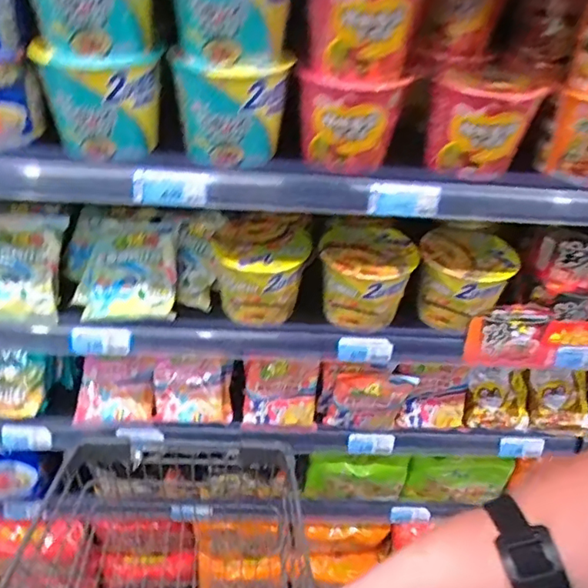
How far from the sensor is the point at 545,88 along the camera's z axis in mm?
593

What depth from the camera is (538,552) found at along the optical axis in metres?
0.366

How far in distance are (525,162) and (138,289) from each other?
536 mm

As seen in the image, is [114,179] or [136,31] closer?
[136,31]

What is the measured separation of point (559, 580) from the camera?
0.357 m

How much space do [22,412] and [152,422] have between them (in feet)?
0.677

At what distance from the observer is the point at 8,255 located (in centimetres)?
79.0

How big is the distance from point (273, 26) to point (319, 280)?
0.363 m

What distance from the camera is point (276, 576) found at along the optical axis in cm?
116.1

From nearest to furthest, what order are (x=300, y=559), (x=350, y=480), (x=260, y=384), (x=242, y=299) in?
1. (x=242, y=299)
2. (x=260, y=384)
3. (x=350, y=480)
4. (x=300, y=559)

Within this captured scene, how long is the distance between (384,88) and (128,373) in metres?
0.626

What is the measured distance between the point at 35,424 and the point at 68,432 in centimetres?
5.2

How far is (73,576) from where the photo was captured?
3.582 ft

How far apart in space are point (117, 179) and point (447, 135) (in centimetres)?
38.1

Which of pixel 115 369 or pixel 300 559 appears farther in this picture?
pixel 300 559

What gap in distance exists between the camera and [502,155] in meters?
0.641

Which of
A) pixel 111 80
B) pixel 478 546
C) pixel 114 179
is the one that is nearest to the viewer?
pixel 478 546

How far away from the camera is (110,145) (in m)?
0.622

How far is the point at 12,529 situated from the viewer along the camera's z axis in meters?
1.065

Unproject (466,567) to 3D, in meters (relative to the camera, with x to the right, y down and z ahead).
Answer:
(0.119, 0.189, 0.383)

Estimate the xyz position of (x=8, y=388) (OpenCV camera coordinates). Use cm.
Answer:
(-45.9, 15.1, 89.1)

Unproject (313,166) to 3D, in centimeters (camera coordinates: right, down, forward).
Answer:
(2.4, -15.3, 66.6)

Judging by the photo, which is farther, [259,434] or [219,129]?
[259,434]
